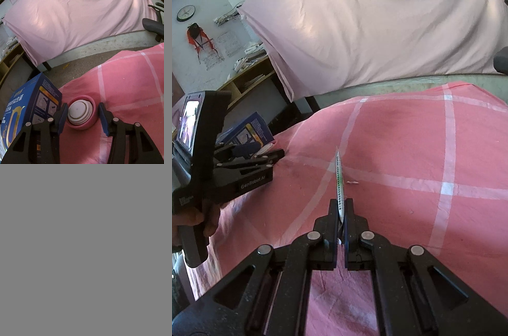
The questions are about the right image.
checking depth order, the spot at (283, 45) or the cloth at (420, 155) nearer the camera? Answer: The cloth at (420, 155).
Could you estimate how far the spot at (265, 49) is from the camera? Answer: 85.7 cm.
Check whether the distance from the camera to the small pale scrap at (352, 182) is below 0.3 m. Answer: Yes.
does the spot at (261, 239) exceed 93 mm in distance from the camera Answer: Yes.
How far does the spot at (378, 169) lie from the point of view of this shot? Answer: 12.7 cm.
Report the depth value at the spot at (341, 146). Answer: 16.3 cm.
